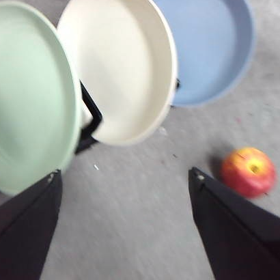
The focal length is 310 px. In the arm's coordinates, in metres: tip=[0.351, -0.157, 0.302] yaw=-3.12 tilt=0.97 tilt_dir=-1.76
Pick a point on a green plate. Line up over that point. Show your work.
Green plate: at (15, 92)
Where the gripper would land: (53, 276)
Error right in the image ≈ -0.073 m
Error up in the image ≈ 0.173 m
Image right, in the arm's axes = (cos(yaw), sin(yaw)) = (cos(-3.12), sin(-3.12)) = (-1.000, -0.022)
Image up, in the arm's axes = (-sin(yaw), cos(yaw)) = (0.022, -1.000)
Move = error right · image right + error up · image up = -0.073 · (-1.000, -0.022) + 0.173 · (0.022, -1.000) = (0.077, -0.171) m
Goal = tip + move = (0.351, -0.157) + (0.077, -0.171) = (0.428, -0.328) m
Length of the move = √(0.077² + (-0.171)²) = 0.188 m
Already lined up (within 0.02 m)? 0.188 ≥ 0.02, so no
